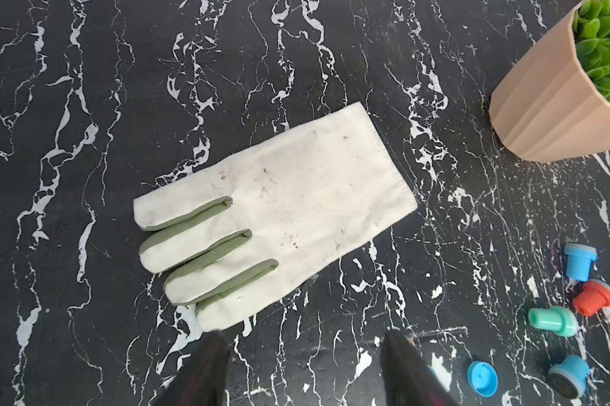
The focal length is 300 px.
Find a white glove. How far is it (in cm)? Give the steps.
Position in the image: (258, 219)
Edge pixels: (160, 272), (394, 166)
Size in the image = sqrt((394 - 160)^2 + (272 - 166)^2) = 257 px
Actual size: about 24.7 cm
Depth = focal length * actual size / size in the image = 300 * 24.7 / 257 = 28.8 cm
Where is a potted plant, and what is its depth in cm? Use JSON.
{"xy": [558, 116], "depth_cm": 28.6}
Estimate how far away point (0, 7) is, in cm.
31.6
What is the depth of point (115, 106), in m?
0.31
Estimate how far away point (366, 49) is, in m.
0.38
